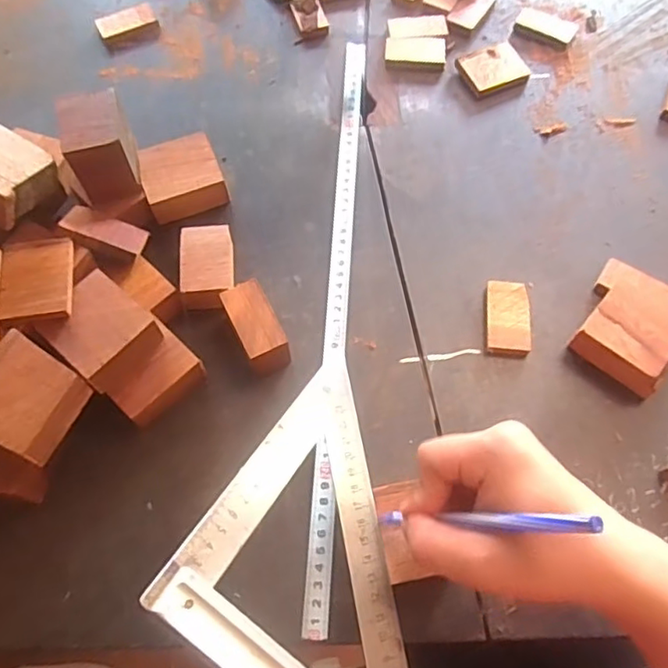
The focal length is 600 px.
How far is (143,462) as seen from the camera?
403 millimetres

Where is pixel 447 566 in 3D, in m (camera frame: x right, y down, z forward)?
(0.056, 0.113, 0.293)

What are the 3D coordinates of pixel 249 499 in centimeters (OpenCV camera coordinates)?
(-4.6, 8.9, 32.3)

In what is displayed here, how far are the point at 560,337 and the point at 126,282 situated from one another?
31.5 cm

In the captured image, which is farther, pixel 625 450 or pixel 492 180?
pixel 492 180

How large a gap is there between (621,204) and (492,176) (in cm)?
10.7

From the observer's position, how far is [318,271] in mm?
460

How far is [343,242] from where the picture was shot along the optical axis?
18.59 inches

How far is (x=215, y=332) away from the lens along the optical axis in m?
0.44

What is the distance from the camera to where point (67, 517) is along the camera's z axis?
38.8 centimetres

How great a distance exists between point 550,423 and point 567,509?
0.432 ft

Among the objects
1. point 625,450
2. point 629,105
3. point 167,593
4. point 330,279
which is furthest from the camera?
point 629,105

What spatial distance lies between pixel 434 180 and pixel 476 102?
9.7 centimetres

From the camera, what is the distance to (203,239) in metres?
0.44

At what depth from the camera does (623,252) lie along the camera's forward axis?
0.47 meters

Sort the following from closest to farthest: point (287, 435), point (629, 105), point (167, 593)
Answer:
1. point (167, 593)
2. point (287, 435)
3. point (629, 105)

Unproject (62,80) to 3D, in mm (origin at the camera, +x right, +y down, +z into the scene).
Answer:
(-249, -232, 549)

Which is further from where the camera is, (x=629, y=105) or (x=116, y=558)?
(x=629, y=105)

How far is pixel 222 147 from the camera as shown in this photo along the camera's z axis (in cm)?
51.7

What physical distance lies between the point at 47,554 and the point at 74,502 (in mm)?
34

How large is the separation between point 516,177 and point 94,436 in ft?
1.26

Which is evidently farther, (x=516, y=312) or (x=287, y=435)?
(x=516, y=312)

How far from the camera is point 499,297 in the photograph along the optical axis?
1.448 ft
